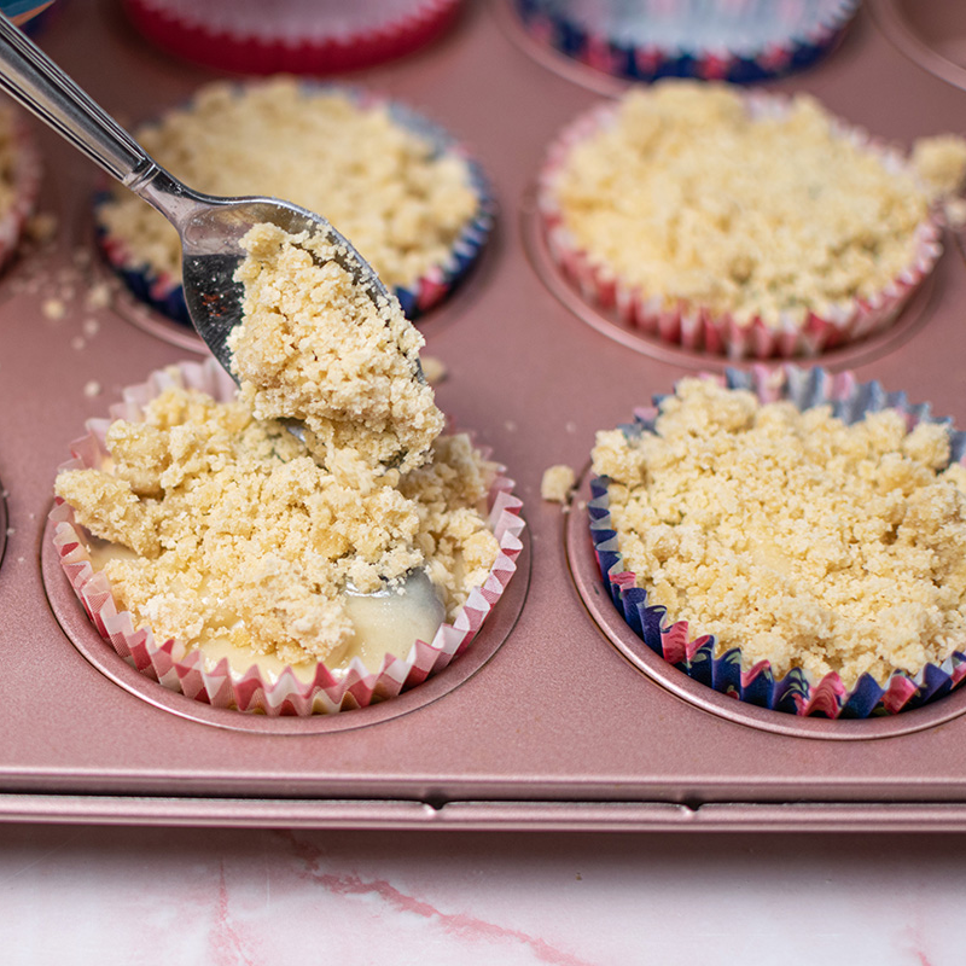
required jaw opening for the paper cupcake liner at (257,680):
6.6 centimetres
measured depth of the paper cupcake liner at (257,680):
28.7 centimetres
